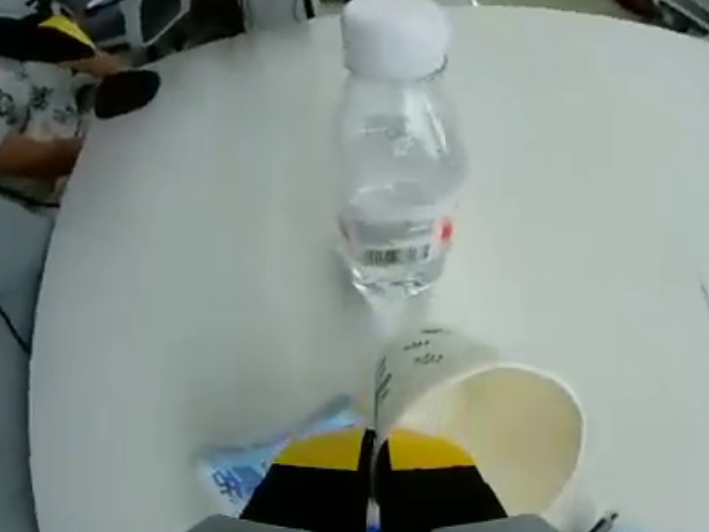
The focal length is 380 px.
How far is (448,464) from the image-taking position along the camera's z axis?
0.081 meters

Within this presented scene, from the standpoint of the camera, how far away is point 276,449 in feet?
0.605

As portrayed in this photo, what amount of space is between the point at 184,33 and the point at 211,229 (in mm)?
1665

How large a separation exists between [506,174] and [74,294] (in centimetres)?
36.9

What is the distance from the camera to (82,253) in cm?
27.8

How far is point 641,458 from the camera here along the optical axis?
0.170m

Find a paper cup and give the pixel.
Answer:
[482, 422]

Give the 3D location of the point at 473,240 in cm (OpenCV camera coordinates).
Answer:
(8.2, -1.7, 25.3)

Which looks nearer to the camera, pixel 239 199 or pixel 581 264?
pixel 581 264

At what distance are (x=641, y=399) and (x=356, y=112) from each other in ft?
0.802

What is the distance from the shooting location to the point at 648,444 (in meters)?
0.174

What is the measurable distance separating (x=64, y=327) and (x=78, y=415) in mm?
77

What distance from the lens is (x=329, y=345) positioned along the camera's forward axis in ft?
0.747

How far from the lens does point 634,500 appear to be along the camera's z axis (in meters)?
0.158

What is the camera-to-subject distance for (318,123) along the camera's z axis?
320 millimetres

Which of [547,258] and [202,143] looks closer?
[547,258]

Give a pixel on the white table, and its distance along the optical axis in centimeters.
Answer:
(190, 273), 25.9 centimeters

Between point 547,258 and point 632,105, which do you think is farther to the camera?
point 632,105

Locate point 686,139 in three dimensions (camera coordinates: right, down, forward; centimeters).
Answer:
(37.6, -14.4, 29.3)
